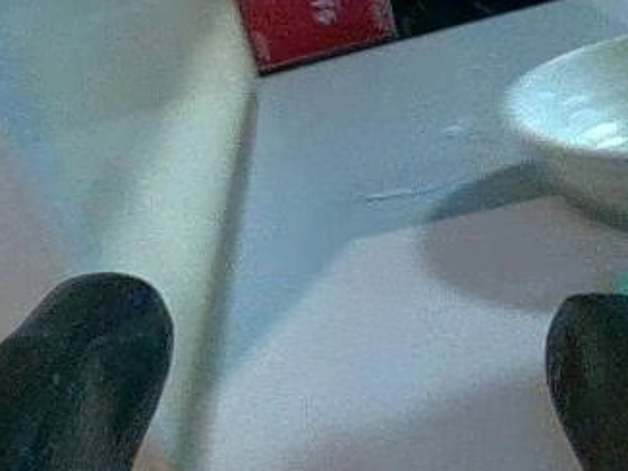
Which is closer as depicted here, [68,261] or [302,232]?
[68,261]

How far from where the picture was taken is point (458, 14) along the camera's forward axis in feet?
2.75

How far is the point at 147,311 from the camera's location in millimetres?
97

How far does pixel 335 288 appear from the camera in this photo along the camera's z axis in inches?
15.40

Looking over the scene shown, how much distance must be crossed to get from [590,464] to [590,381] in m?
0.01

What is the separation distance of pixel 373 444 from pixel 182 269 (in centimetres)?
13.7

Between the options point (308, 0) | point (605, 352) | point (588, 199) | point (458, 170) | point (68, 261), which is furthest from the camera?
point (308, 0)

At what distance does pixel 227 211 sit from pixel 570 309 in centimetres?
41.1

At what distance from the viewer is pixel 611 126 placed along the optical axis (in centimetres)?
41.0

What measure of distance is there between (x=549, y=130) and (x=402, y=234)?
0.09 meters

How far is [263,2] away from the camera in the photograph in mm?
765

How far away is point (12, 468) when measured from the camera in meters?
0.06

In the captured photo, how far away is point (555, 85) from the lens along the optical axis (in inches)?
16.06

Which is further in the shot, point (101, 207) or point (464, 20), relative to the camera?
point (464, 20)

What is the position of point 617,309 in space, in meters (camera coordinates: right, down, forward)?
(0.035, 0.009, 0.091)

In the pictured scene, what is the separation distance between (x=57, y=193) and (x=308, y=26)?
55.6 centimetres

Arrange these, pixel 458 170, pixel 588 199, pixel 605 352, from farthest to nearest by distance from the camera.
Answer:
pixel 458 170
pixel 588 199
pixel 605 352

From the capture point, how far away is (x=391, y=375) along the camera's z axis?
32.1cm

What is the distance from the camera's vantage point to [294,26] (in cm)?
77.4

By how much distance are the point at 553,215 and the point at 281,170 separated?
0.700 ft

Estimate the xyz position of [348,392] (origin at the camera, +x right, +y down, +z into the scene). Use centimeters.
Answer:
(1.4, 6.4, 31.8)

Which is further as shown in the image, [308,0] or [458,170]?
[308,0]

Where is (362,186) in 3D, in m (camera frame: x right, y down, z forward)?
(0.030, -0.030, 0.486)
